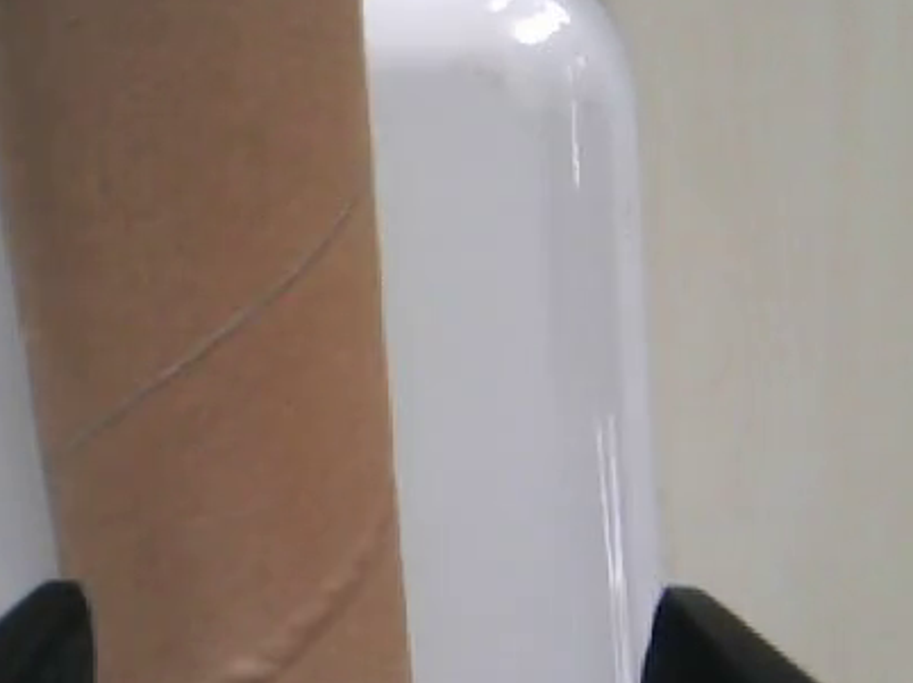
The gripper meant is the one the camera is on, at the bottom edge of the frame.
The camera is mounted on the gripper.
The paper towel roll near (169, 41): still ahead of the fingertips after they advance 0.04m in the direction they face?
Nope

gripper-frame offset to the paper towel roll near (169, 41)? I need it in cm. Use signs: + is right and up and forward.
[-2.2, 6.3, 2.5]

